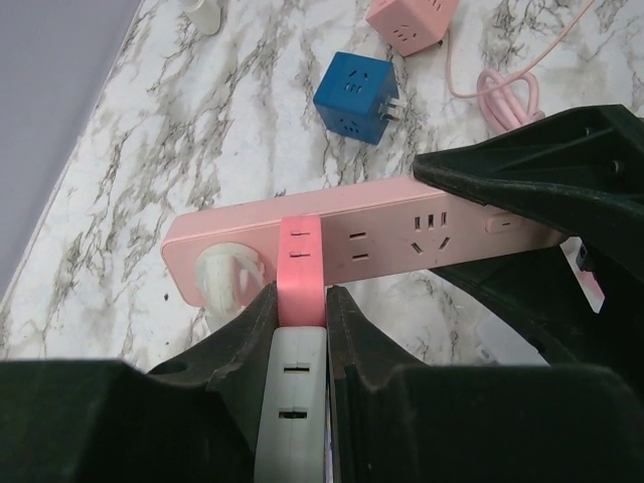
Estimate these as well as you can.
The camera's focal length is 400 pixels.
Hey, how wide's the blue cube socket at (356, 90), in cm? 6.5 cm.
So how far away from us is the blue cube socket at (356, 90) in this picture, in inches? 14.3 in.
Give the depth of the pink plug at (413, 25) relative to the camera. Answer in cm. 37.5 cm.
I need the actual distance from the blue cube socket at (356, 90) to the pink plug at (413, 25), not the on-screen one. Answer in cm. 8.8 cm.
